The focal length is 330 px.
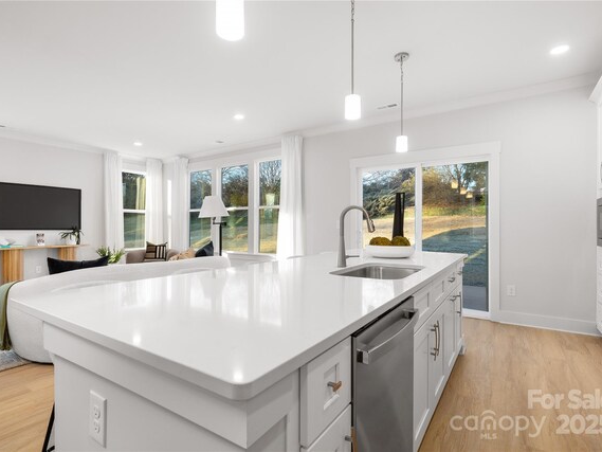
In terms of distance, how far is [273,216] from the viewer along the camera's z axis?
584 centimetres

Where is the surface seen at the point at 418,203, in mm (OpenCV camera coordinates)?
(1543, -294, 4314)

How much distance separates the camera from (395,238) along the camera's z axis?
2.43 m

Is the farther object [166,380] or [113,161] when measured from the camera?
[113,161]

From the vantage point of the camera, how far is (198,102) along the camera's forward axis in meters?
4.00

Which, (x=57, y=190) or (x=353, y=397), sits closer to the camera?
(x=353, y=397)

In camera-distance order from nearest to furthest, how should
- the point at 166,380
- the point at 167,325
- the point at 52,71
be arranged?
the point at 166,380, the point at 167,325, the point at 52,71

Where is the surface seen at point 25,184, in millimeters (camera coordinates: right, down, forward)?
(-4559, -686, 5380)

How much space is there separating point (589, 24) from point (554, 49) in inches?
12.9

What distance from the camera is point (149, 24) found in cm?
246

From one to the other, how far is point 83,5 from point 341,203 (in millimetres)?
3597

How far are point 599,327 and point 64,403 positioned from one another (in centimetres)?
411

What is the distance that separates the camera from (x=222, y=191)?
6.54 m

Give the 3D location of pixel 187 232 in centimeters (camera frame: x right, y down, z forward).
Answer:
(-241, 13, 693)

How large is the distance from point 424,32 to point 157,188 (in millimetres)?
6252

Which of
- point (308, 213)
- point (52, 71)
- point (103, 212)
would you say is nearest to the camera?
point (52, 71)

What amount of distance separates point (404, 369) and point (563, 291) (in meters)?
3.22

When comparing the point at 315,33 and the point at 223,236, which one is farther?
the point at 223,236

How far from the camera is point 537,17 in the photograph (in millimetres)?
2405

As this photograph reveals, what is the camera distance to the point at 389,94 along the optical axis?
3780mm

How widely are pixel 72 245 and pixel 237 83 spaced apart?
445 cm

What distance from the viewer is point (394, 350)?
1.06 metres

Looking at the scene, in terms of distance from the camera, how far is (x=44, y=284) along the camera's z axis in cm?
235
